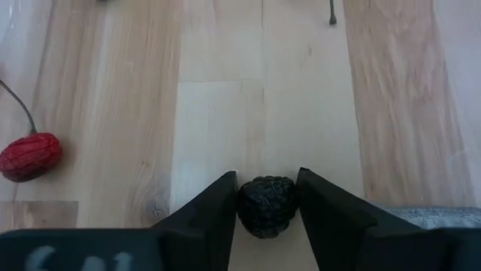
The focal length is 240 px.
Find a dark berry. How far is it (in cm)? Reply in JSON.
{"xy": [266, 206], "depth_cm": 9.2}
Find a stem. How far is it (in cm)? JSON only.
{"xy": [31, 124], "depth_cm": 12.4}
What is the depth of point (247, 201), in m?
0.094
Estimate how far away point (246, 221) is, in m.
0.095
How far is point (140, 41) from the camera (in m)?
0.132
